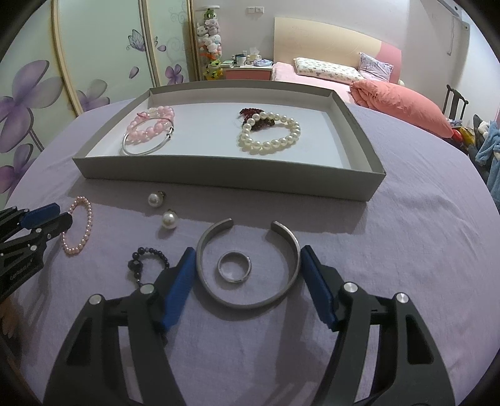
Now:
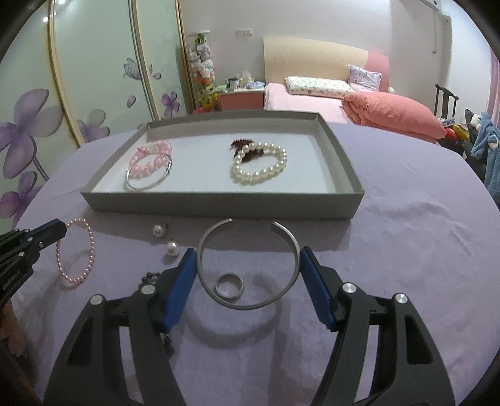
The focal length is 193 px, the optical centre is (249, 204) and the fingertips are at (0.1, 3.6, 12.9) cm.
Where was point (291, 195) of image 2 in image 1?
[305, 167]
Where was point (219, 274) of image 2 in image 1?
[222, 252]
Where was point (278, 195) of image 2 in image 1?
[291, 166]
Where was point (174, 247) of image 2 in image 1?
[172, 218]
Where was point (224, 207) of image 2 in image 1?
[230, 177]
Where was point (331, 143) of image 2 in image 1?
[347, 120]
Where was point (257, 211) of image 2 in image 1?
[267, 183]
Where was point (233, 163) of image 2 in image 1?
[242, 131]
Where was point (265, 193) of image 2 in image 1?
[276, 162]
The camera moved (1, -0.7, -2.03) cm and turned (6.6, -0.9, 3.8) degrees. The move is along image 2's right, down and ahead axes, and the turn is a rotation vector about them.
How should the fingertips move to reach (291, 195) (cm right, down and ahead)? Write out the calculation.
Same point in image 1: (305, 167)
Lens distortion: too large to triangulate
Estimated depth ≈ 14.9 cm
Right of the camera = (x - centre x) · depth / focal length = (291 - 249) · 14.9 / 193 = 3.2 cm
Down from the camera = (y - centre y) · depth / focal length = (195 - 204) · 14.9 / 193 = -0.7 cm
From the fingertips = (right, down, depth) - fingertips = (3.2, -0.7, 14.9) - (0.1, 3.6, 12.9) = (3.1, -4.3, 2.0) cm
Would closing now pinch that exact spot? no
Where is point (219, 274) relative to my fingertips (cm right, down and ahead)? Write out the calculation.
Same point in image 1: (222, 252)
Lens distortion: small
Without the rotation = (222, 252) rotated by (-6.6, 0.9, -3.8) degrees = (228, 278)
Parallax in x = 228 - 219 = 9 px, too small to triangulate
Estimated depth ≈ 14.2 cm
Right of the camera ≈ -2.3 cm
Down from the camera ≈ 5.5 cm
From the fingertips = (right, down, depth) - fingertips = (-2.3, 5.5, 14.2) - (0.1, 3.6, 12.9) = (-2.4, 1.9, 1.3) cm
Would closing now pinch that exact spot? no
